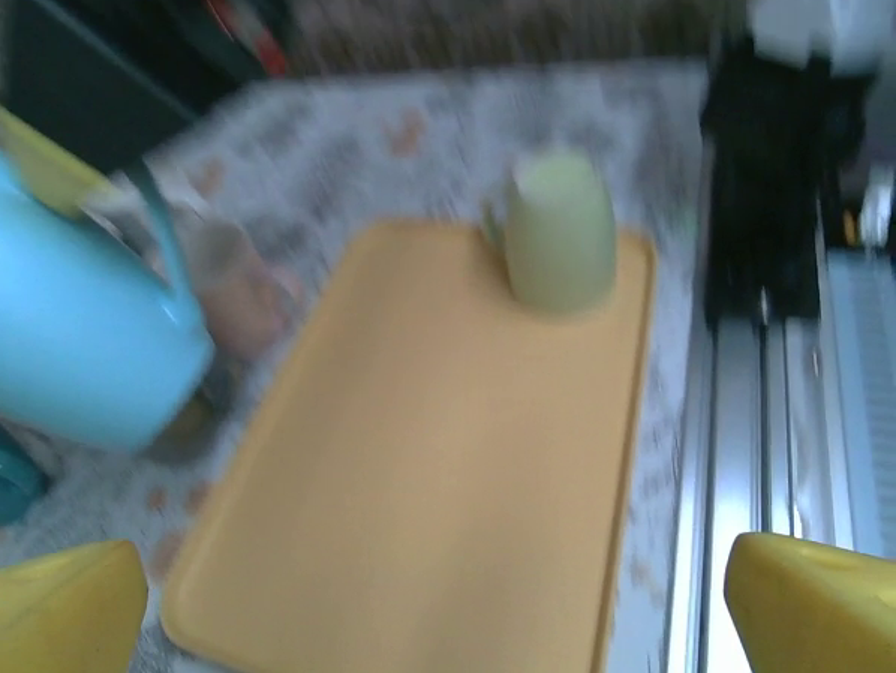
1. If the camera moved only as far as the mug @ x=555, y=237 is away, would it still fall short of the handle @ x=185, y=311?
no
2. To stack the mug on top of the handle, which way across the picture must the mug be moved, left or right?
left
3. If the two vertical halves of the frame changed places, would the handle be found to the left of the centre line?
no
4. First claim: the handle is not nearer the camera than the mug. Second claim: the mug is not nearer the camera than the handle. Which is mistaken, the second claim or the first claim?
the first claim
